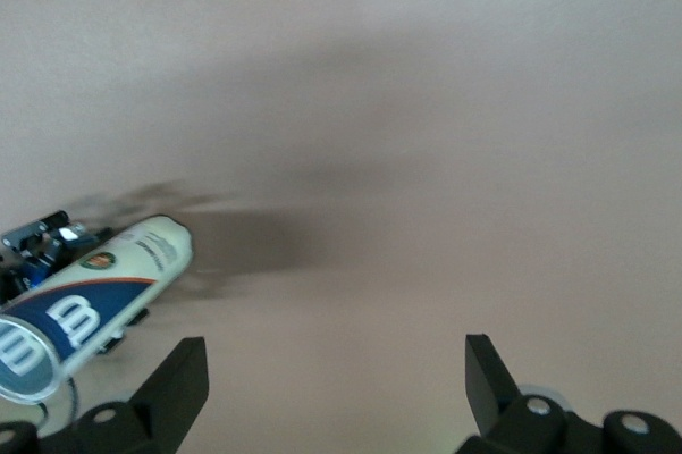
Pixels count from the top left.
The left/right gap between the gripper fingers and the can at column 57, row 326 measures 0.23 m to the left.
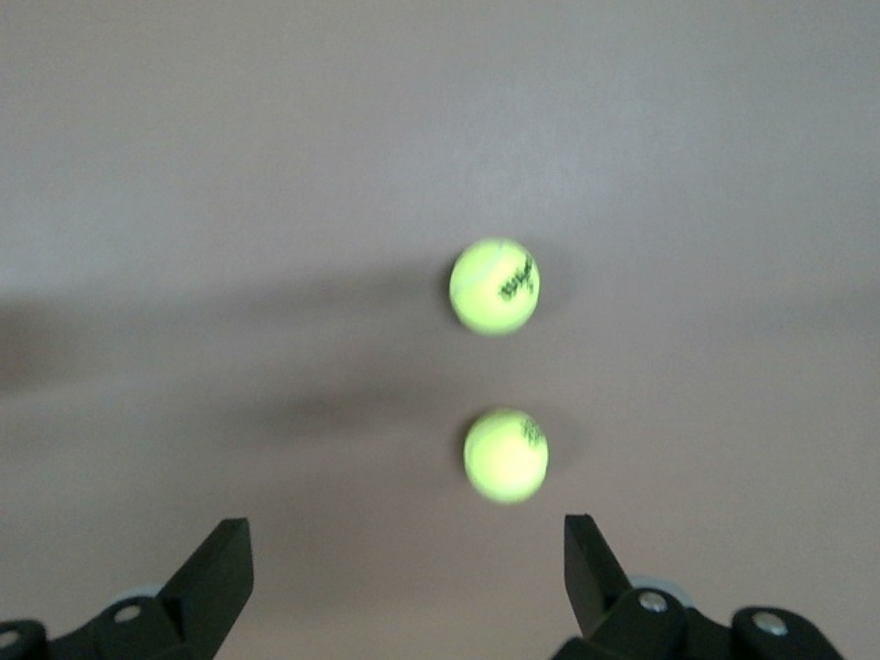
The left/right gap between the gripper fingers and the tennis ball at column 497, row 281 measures 0.05 m to the right.
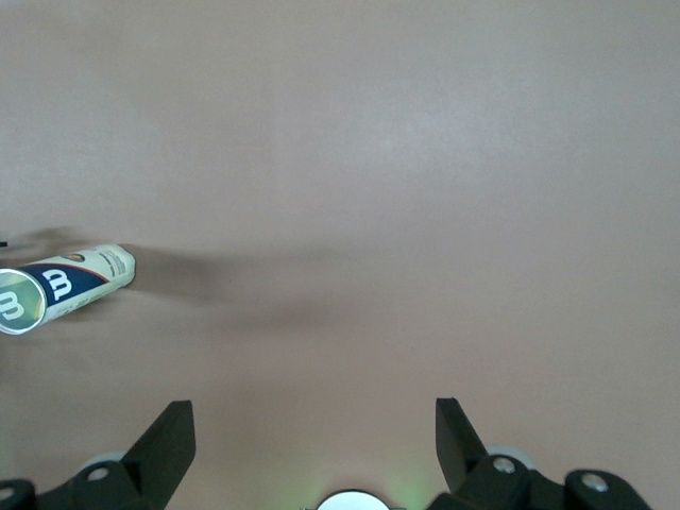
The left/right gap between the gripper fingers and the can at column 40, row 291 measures 0.33 m to the left.
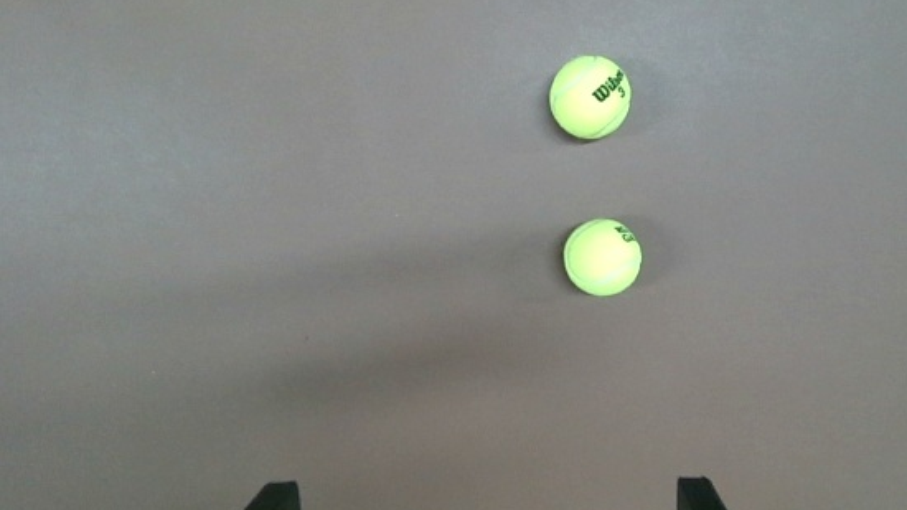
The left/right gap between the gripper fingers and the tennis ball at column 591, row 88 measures 0.06 m to the right.
